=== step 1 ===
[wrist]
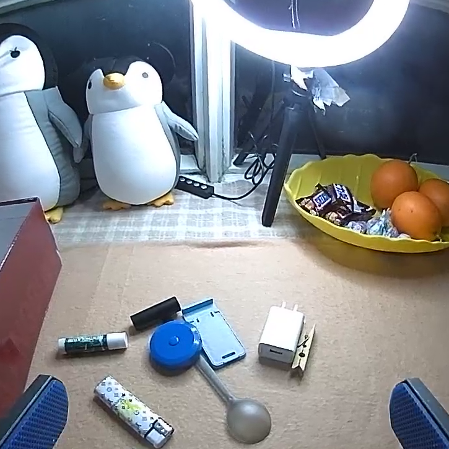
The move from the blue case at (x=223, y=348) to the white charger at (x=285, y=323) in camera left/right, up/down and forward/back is 2.3 in to the right, 0.9 in up and 0.0 in back.
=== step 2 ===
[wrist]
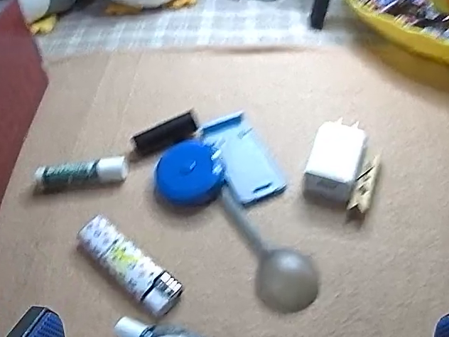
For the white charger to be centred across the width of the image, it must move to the left.
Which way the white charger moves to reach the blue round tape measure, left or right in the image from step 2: left.
